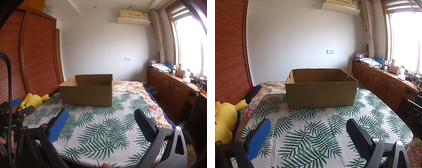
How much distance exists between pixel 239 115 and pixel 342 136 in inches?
28.85

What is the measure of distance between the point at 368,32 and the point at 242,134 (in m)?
2.476

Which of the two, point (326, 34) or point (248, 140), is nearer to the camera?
point (248, 140)

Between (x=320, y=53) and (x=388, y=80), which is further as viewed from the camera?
(x=320, y=53)

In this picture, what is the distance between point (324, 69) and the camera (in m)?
0.589

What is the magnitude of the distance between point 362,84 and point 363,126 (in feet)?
6.071

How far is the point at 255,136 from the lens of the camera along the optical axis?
0.207ft

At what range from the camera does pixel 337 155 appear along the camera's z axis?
0.206 m

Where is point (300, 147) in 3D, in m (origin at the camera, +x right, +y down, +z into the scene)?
(-0.048, 0.180, 0.228)

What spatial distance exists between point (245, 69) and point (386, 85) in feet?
6.667

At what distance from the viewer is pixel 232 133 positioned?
366mm

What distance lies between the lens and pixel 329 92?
1.273 ft

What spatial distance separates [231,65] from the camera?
666 millimetres

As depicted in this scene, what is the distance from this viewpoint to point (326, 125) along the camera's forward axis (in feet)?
1.040

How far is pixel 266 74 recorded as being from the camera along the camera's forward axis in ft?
6.605

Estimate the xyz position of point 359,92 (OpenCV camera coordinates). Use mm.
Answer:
(261, 46, 576)

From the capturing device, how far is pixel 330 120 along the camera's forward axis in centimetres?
34.3

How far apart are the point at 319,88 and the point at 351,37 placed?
87.21 inches

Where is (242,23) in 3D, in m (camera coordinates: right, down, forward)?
(-0.902, -0.796, 0.742)

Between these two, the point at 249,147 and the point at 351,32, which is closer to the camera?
the point at 249,147

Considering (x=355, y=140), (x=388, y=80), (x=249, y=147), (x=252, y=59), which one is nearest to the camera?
(x=249, y=147)

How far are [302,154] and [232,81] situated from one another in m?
0.956

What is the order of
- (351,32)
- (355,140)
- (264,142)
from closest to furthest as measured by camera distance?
(355,140), (264,142), (351,32)
